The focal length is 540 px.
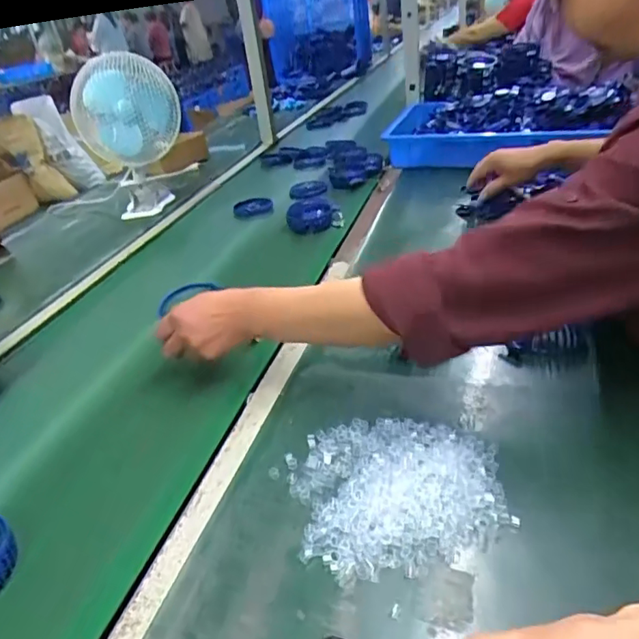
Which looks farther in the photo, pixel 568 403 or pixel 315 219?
pixel 315 219

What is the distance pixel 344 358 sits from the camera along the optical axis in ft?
2.12

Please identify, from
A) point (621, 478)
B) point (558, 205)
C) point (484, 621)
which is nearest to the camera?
point (484, 621)

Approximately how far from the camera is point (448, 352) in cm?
49.1

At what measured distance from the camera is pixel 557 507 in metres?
0.48

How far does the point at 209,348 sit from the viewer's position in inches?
23.52

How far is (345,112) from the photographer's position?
1.88 metres

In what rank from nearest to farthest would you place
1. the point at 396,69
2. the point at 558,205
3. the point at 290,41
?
the point at 558,205
the point at 396,69
the point at 290,41

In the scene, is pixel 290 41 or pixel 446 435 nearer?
pixel 446 435

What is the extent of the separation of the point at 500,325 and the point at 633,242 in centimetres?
12.3

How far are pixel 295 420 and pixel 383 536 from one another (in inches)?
6.61

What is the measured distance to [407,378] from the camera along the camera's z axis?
59.8 centimetres

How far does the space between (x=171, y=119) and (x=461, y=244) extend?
2.900ft

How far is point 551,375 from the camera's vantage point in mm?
584

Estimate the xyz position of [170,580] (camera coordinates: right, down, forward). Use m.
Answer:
(-0.117, 0.205, 0.422)

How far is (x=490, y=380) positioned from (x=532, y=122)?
921mm

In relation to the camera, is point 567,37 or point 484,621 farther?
point 567,37

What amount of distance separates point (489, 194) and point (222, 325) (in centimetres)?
61.1

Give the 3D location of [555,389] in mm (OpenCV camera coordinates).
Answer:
(251, 74, 570)

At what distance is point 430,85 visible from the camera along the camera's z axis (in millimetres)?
1531

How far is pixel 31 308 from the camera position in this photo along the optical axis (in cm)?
128.4

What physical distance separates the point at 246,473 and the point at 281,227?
65.0 cm

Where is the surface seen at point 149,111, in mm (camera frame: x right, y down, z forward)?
(-349, -426, 1099)
